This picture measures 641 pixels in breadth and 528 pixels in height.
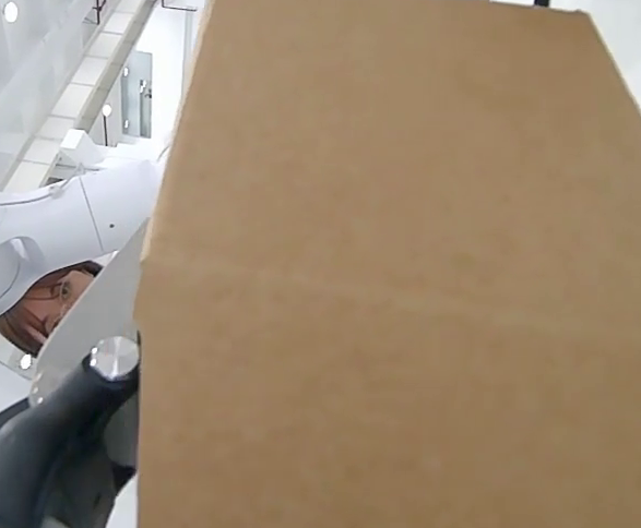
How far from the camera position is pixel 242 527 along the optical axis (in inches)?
2.02

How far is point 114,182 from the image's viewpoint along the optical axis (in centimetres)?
49.4

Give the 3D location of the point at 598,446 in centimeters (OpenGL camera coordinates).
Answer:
(2.6, -1.7, -5.5)

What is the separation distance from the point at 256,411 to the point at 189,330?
0.034 ft

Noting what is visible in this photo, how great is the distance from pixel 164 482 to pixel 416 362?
0.027m

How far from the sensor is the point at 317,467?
5.2 centimetres

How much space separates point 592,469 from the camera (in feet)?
0.180

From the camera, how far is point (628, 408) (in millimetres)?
56

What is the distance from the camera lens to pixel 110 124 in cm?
564.1

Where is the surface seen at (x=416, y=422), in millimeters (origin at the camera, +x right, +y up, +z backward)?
(9, -15, -54)

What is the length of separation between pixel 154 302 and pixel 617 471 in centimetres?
4.7

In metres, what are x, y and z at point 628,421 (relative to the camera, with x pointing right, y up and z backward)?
(0.029, -0.015, -0.056)

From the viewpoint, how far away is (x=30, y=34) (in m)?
4.946

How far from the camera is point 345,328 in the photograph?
54 millimetres

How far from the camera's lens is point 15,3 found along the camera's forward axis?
4.659 m
